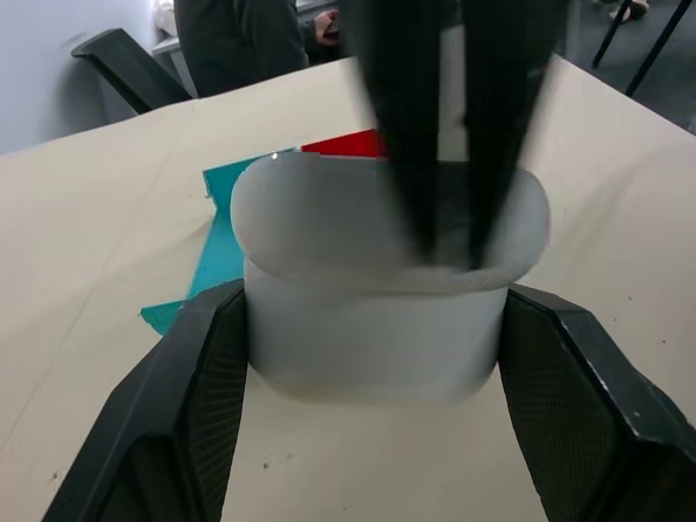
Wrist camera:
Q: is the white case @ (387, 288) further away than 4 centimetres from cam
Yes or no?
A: Yes
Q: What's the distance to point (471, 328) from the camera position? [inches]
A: It's 3.2 inches away.
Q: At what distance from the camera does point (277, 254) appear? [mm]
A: 74 millimetres from the camera.
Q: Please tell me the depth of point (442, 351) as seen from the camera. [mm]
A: I'd estimate 83 millimetres.
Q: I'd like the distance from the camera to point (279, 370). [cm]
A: 8.7 centimetres from the camera.
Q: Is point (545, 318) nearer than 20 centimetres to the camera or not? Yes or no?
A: Yes
